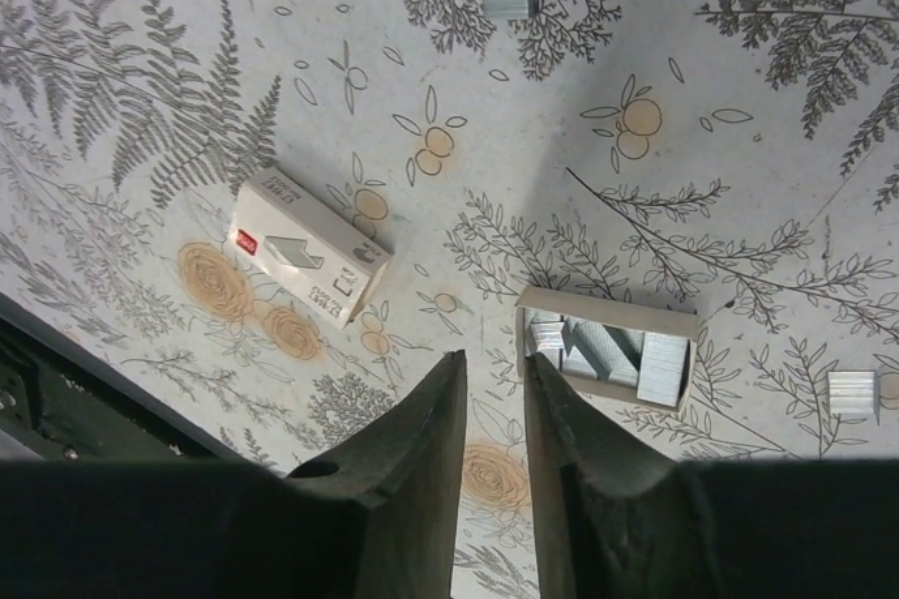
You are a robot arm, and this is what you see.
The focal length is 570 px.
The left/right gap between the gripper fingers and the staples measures 0.106 metres right.
